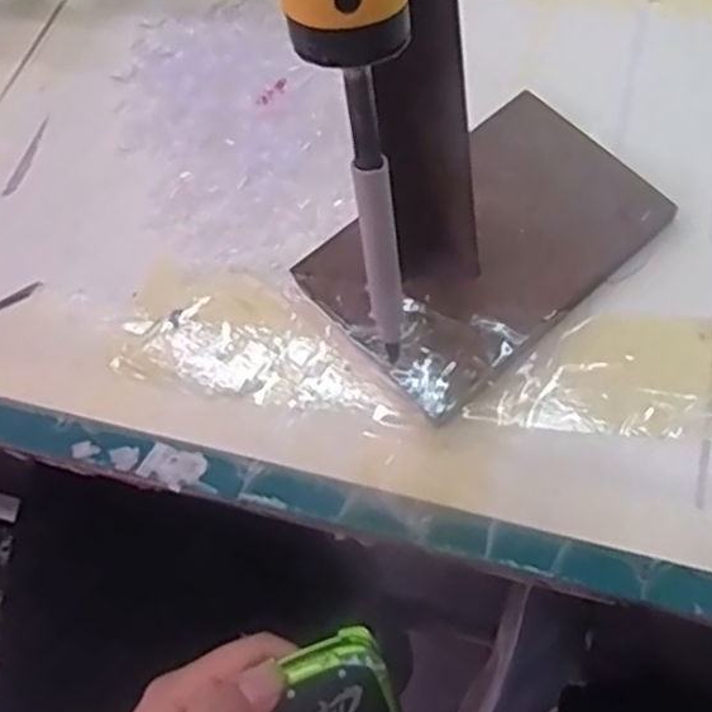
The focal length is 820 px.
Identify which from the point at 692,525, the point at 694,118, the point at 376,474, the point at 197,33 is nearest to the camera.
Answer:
the point at 692,525

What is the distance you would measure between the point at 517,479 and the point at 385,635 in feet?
1.77

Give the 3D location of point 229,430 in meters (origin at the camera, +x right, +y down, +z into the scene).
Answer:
(-0.052, 0.030, 0.362)

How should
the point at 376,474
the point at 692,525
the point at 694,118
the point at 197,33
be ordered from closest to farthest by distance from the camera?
the point at 692,525 < the point at 376,474 < the point at 694,118 < the point at 197,33

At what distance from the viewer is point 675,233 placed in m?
0.36

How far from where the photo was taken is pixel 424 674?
3.210 feet

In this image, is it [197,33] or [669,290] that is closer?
[669,290]

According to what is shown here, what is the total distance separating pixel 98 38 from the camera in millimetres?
465

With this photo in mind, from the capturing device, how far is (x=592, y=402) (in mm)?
339

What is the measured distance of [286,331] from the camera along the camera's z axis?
0.38m

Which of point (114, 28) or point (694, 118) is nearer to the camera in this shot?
point (694, 118)

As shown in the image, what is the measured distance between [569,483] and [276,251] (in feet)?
0.57

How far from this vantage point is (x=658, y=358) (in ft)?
1.12

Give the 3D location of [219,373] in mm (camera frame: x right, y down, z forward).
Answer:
(-58, 6, 372)

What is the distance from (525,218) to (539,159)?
0.101ft

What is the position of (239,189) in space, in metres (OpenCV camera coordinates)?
(-0.056, -0.083, 0.408)

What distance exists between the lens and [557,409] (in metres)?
0.34

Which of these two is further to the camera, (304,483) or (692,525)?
(304,483)

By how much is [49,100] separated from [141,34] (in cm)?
6.0

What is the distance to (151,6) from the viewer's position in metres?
0.47

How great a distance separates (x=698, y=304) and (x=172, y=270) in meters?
0.24

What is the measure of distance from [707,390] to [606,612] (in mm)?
487

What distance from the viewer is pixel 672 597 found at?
1.006ft
